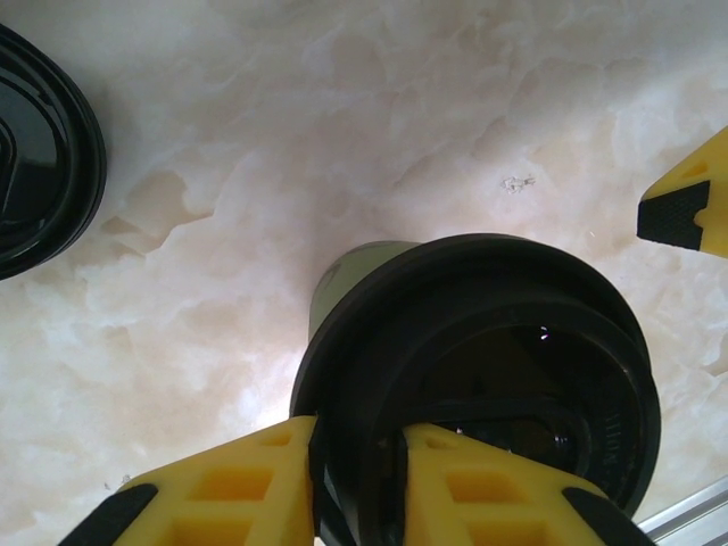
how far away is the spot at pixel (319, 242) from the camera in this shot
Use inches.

7.9 in

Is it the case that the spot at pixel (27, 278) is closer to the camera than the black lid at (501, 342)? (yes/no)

No

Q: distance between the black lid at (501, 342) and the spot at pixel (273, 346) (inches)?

5.2 in

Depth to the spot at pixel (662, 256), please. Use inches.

8.8 in

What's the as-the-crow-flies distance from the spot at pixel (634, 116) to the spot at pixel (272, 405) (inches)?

8.6 in

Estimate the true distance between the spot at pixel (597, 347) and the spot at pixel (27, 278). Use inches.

8.3 in

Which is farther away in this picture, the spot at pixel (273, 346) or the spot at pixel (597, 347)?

The spot at pixel (273, 346)

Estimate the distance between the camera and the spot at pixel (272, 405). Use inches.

8.4 in

